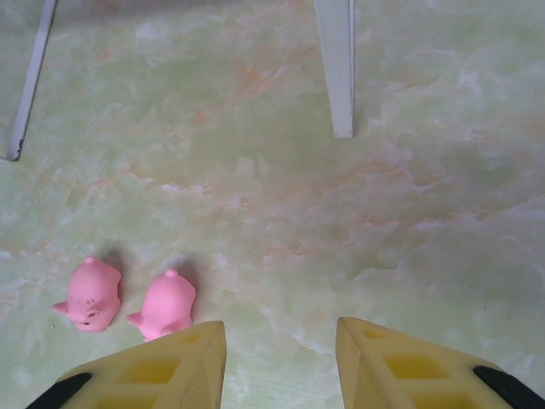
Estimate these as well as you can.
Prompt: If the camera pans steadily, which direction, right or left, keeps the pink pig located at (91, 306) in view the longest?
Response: left

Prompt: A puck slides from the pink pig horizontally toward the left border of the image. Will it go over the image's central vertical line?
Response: no

